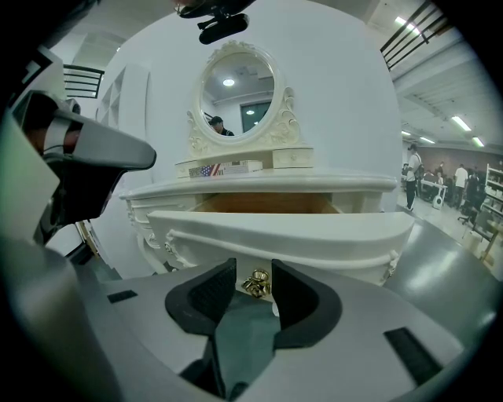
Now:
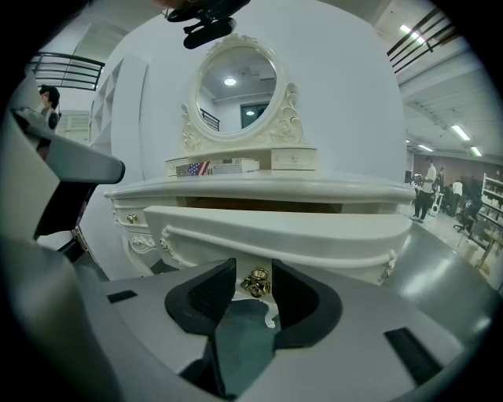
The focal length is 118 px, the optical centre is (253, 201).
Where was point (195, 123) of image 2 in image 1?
[201, 128]
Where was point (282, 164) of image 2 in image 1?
[283, 163]
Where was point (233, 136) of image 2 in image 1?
[237, 139]
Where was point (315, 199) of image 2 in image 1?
[305, 189]
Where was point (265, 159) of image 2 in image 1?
[267, 159]
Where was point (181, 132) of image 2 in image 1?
[188, 136]
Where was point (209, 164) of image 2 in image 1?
[220, 166]
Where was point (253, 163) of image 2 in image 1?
[257, 164]
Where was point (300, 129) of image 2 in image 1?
[298, 130]
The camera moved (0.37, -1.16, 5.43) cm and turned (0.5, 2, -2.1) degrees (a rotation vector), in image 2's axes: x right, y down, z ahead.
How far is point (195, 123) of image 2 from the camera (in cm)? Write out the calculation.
Match in image 1: (201, 128)
Lens distortion: too large to triangulate
Estimated depth ~ 53.7 cm
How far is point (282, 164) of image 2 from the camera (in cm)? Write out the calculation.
Match in image 1: (283, 163)
Lens distortion: small
Corrected for the turn = (283, 163) rotated by (-0.5, -2, 2.1) degrees = (280, 165)
Parallax in x = 280 - 282 = -2 px, too small to triangulate
Estimated depth ~ 41.9 cm
